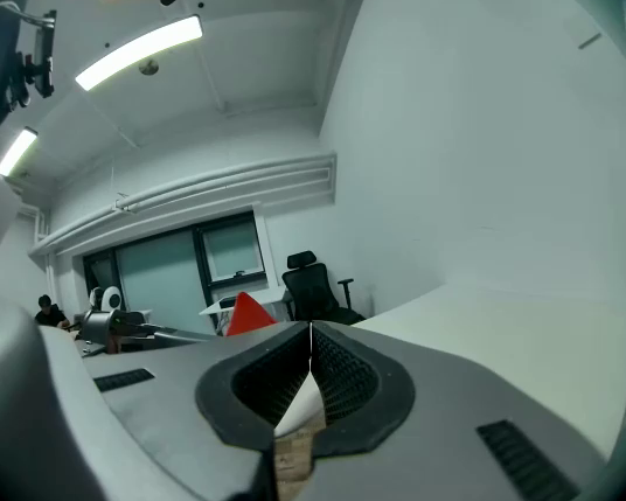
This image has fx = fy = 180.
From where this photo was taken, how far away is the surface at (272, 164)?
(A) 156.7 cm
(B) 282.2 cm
(A)
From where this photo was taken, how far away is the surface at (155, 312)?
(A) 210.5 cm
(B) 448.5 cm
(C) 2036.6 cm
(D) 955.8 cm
(A)
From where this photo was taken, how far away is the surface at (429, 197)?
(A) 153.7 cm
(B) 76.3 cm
(B)
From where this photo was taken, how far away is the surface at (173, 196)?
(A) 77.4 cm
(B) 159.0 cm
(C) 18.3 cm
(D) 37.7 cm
(B)
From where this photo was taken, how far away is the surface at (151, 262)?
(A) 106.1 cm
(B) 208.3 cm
(B)
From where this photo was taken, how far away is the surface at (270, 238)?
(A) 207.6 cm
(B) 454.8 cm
(A)
